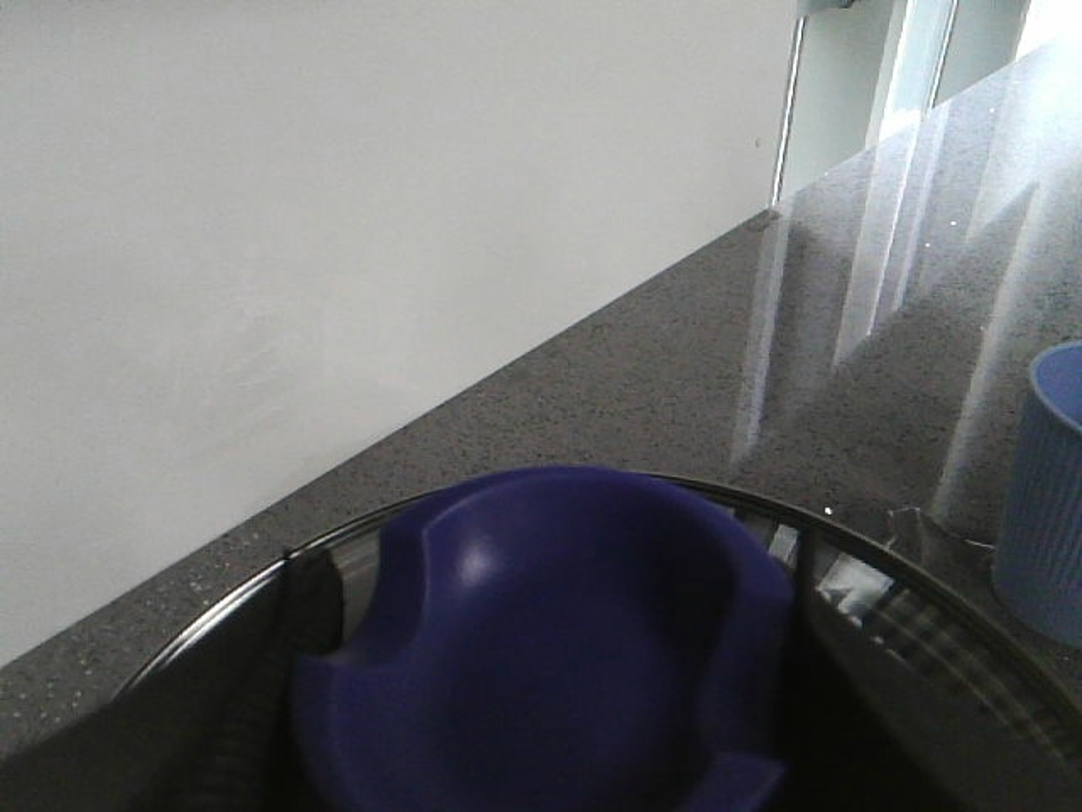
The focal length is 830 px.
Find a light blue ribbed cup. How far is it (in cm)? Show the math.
Location: (1038, 554)
Endpoints: (1037, 357), (1037, 630)
Size in pixels = 630 - 357 = 273 px
True size ≈ 10.5 cm
Depth = focal length * true size / size in pixels = 830 * 10.5 / 273 = 31.9 cm
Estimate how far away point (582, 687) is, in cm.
10.6
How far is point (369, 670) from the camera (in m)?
0.097
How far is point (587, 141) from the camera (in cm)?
50.7
